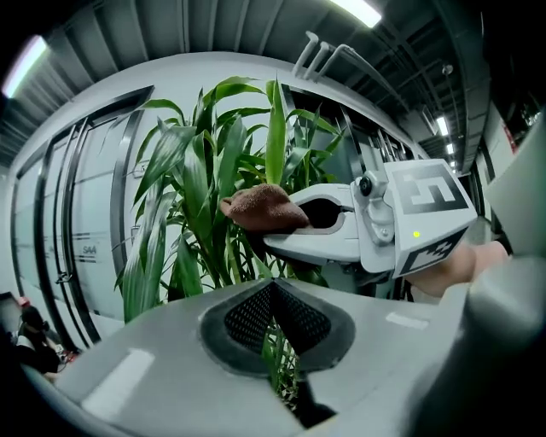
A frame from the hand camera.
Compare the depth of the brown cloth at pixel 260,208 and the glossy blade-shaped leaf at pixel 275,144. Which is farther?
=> My answer is the glossy blade-shaped leaf.
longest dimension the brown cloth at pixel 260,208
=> 6.5 cm, roughly.
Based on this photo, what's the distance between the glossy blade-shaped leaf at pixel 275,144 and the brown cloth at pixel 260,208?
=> The distance is about 11.5 cm.
